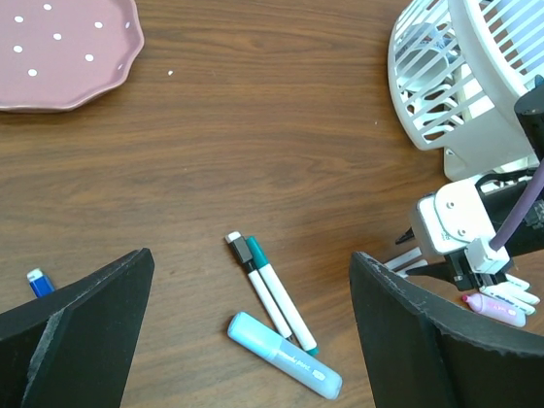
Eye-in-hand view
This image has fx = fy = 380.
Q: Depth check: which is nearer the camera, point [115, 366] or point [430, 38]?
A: Point [115, 366].
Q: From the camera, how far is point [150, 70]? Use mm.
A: 379 mm.
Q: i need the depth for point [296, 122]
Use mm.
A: 438 mm.
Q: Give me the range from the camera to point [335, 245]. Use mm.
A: 405 mm.
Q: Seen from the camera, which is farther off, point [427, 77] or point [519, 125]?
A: Point [427, 77].
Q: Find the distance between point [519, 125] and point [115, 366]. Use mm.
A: 423 mm.
